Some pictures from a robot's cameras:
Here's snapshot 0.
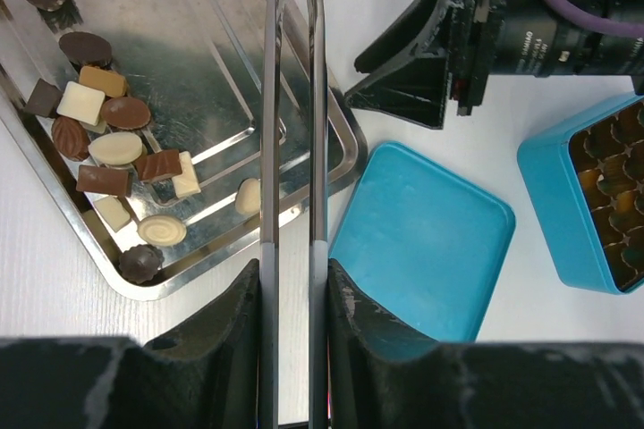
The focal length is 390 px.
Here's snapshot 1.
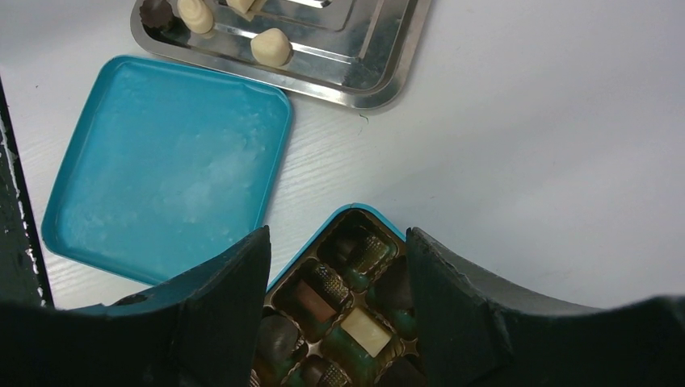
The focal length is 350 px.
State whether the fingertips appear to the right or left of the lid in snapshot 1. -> right
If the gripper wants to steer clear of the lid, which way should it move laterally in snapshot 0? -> left
